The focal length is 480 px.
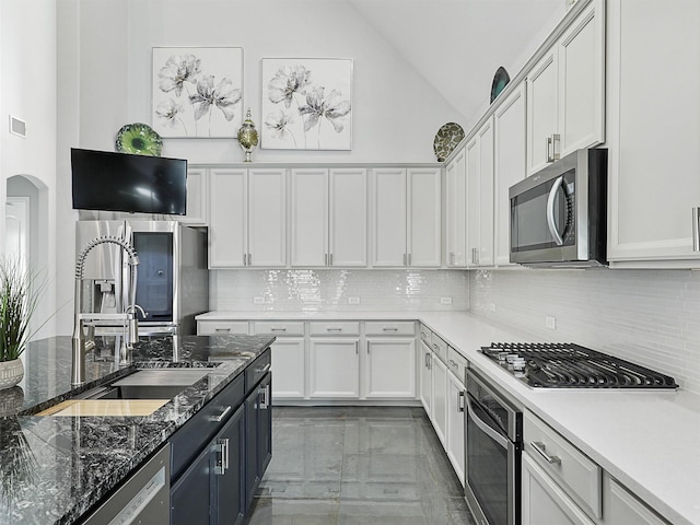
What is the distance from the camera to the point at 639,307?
6.79 feet

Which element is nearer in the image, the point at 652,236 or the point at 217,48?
the point at 652,236

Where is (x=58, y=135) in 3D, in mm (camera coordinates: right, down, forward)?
(-2842, -1242, 4719)

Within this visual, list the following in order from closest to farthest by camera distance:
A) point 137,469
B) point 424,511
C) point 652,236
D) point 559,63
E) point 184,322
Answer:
1. point 137,469
2. point 652,236
3. point 559,63
4. point 424,511
5. point 184,322

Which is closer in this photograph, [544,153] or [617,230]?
[617,230]

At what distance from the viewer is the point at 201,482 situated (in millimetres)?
1742

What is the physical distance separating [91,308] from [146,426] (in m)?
3.31

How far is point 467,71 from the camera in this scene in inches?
168

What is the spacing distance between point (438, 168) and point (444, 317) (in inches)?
58.9

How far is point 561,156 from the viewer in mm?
2084

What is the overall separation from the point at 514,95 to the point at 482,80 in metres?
1.58

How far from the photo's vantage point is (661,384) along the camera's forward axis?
1.74 m

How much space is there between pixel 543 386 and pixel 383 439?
236 centimetres

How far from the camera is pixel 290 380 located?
4.60 m

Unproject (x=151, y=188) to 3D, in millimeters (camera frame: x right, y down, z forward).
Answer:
(-1847, -687, 4504)

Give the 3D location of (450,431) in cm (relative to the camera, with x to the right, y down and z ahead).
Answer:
(63, 107, 306)

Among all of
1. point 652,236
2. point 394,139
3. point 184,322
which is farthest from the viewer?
point 394,139

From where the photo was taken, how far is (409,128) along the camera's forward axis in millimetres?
5164

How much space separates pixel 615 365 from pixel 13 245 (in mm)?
4993

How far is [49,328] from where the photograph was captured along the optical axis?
15.3 ft

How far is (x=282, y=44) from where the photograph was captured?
204 inches

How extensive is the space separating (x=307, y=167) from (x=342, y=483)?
297 cm

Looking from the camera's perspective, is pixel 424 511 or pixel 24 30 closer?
pixel 424 511
